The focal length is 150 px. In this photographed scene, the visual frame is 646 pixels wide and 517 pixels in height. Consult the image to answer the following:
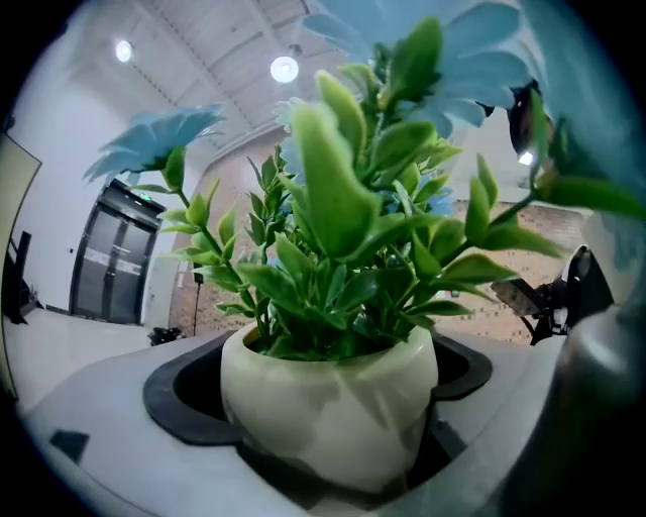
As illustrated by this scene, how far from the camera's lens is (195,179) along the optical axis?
3.795 meters

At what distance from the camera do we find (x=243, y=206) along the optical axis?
2.544 metres

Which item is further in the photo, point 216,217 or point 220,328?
point 216,217

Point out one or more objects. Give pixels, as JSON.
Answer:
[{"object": "flower pot", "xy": [328, 390]}]

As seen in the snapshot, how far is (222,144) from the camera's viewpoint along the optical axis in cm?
404.2

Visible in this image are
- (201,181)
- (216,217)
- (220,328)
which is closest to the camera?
(220,328)

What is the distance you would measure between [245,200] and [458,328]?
3607 mm

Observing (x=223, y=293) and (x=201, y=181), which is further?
(x=201, y=181)

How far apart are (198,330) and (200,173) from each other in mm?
4968

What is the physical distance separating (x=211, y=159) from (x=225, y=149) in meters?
0.915

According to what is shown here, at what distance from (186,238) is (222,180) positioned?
176.7 centimetres

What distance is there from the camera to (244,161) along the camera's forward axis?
10.444 feet

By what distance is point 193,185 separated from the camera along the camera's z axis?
376.3 centimetres

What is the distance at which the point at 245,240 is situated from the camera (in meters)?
2.241

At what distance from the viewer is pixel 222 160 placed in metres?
3.797

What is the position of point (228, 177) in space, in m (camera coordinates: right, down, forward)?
(-2.462, -1.987, 3.192)

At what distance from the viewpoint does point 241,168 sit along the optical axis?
10.189 feet

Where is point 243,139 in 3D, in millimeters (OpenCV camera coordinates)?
(-2500, -3511, 3599)
